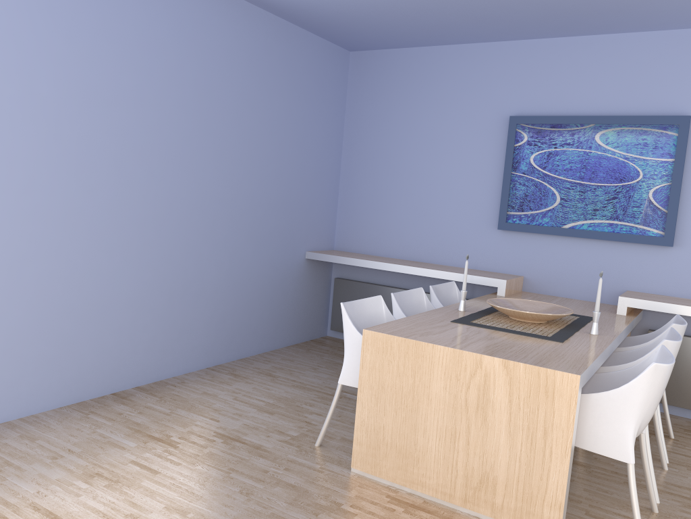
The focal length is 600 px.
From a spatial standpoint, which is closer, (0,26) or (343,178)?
(0,26)

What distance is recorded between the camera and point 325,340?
562 centimetres

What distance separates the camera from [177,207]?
13.2 feet

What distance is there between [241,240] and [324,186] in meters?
1.19

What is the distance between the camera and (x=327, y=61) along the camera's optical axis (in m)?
5.28

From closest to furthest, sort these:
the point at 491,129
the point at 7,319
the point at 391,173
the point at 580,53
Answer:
the point at 7,319, the point at 580,53, the point at 491,129, the point at 391,173

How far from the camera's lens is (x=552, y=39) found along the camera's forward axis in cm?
461

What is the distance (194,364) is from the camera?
14.3ft

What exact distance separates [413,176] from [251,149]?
150 centimetres

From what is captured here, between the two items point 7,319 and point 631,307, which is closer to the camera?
point 7,319

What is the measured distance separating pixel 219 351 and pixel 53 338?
1.39 metres

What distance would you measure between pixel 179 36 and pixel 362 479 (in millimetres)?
2923

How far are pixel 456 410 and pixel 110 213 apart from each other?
232 cm

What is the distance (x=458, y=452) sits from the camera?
266 centimetres

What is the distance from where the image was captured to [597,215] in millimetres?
4428

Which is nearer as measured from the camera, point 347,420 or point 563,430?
point 563,430

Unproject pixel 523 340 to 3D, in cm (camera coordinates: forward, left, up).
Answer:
(293, -87, -40)

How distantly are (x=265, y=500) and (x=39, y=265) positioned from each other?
178 centimetres

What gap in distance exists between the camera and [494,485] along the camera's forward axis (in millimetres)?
2577

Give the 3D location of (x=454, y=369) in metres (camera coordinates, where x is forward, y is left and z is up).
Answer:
(2.65, -0.48, -0.49)

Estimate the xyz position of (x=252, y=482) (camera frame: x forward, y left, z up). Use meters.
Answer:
(2.76, 0.43, -1.03)

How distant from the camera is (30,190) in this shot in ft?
10.4

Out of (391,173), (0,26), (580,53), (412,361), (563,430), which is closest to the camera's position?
(563,430)
